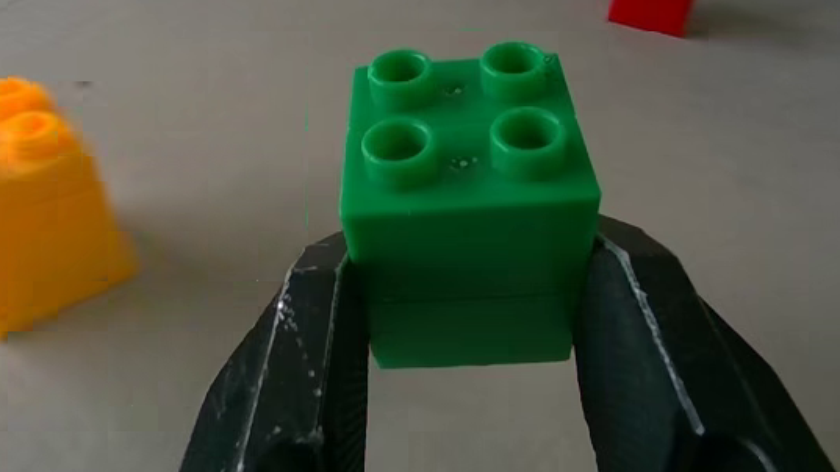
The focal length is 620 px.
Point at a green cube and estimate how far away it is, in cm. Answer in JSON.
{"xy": [468, 205], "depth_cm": 7.5}
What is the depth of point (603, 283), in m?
0.08
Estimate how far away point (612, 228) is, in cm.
8.4
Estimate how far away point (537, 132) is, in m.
0.08
